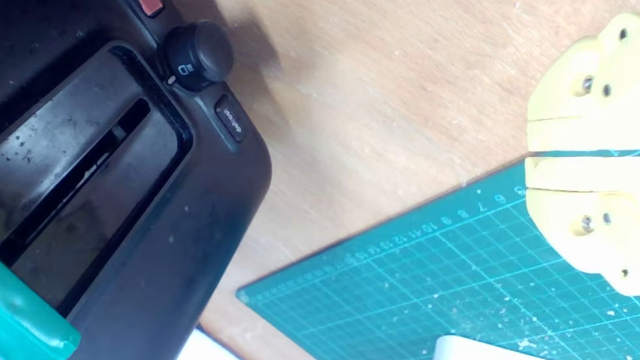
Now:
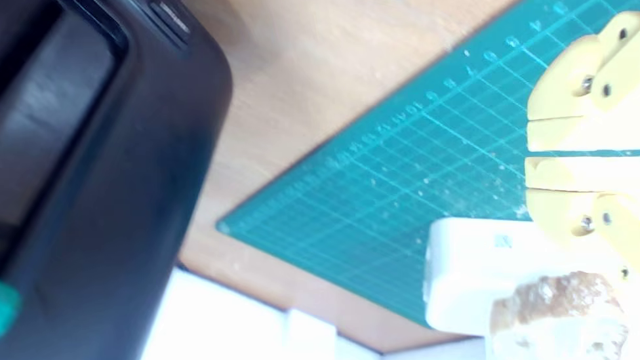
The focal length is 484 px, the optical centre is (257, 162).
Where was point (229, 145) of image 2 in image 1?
[261, 223]
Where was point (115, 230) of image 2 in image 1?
[150, 289]
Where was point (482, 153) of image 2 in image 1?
[489, 281]
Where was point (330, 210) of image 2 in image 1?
[343, 302]
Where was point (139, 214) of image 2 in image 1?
[171, 279]
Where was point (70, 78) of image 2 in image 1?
[145, 162]
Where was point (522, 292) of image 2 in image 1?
out of view
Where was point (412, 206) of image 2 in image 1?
[420, 317]
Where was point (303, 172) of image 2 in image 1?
[323, 262]
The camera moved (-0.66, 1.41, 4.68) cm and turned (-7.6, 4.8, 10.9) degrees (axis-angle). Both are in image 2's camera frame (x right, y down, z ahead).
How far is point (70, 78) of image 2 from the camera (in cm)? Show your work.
Match in image 1: (145, 162)
Lens distortion: small
Without the rotation = (145, 162) rotated by (7.6, -4.8, -10.9) degrees = (97, 123)
Shift in y = 123 - 78 = 45 px
Pixels from centre = 123 - 162 = -39 px
Depth = (focal length * move down - pixels from centre * move ahead) / shift = (484 * 1.41 - (-39) * 4.68) / 45 = (682.44 - (-182.52)) / 45 = 864.96 / 45 = 19.2 cm
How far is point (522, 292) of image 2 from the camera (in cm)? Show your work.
Match in image 1: out of view, so can't triangulate
Estimated depth ~ 36.6 cm
